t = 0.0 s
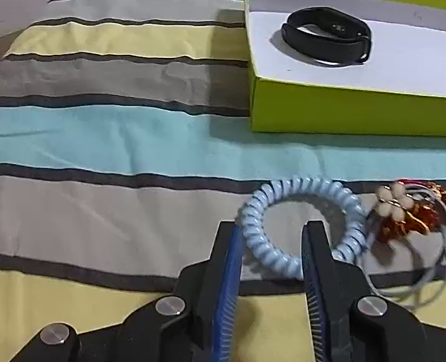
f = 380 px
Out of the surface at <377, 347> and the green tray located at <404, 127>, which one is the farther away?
the green tray located at <404, 127>
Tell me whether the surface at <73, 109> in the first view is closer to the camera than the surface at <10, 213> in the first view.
no
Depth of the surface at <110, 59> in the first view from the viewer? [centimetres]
24.5 centimetres
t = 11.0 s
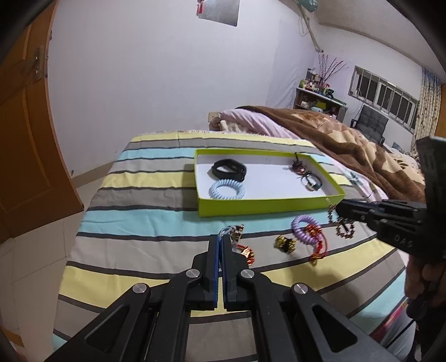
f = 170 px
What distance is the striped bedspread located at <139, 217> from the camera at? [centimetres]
22.7 centimetres
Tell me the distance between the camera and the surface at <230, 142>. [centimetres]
44.3 centimetres
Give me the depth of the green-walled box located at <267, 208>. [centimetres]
24.9 centimetres
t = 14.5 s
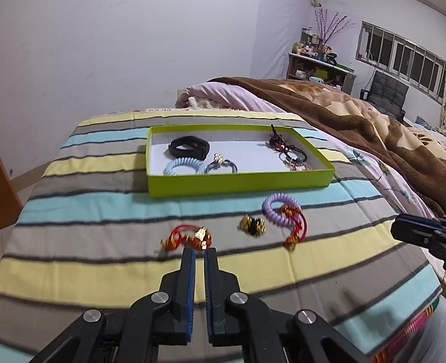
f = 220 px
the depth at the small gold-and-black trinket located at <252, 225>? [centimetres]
24.1 centimetres
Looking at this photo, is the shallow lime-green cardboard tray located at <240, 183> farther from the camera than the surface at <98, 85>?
no
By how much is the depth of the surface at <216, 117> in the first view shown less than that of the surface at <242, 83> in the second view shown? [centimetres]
121.0 centimetres
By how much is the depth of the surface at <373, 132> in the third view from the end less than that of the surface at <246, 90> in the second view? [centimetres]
130.3 centimetres
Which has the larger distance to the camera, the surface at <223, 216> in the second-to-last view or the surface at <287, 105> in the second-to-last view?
the surface at <287, 105> in the second-to-last view
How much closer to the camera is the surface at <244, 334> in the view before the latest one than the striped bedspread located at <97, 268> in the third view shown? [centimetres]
4.4 centimetres
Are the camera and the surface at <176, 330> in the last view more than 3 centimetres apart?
yes
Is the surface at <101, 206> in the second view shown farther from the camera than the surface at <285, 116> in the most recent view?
no
